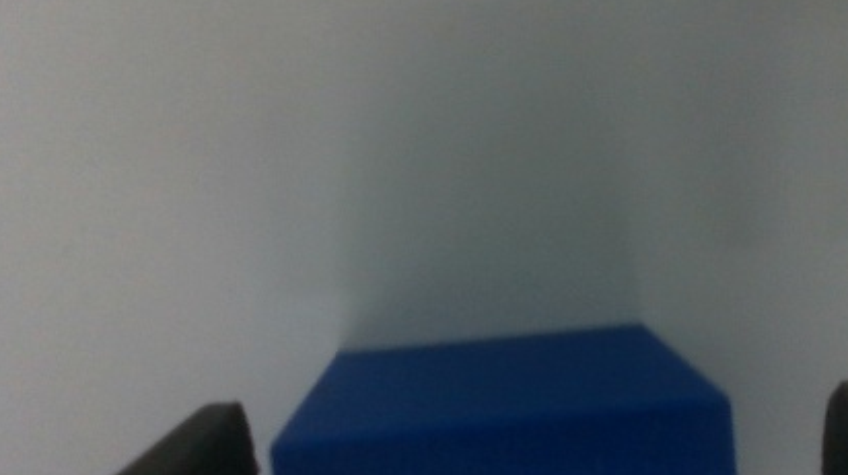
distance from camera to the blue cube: 10.4 centimetres
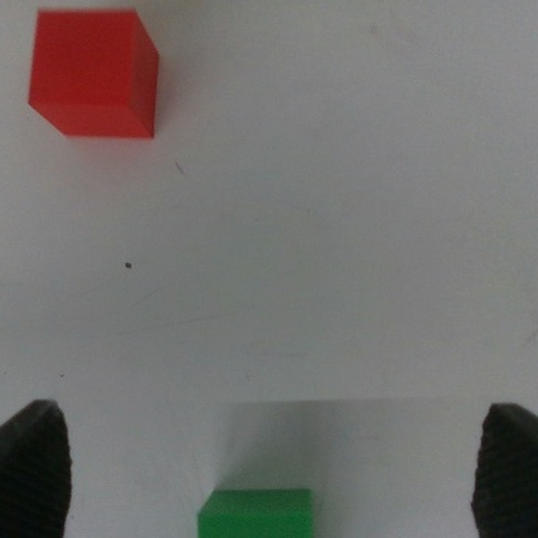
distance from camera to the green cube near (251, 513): 30.5 centimetres
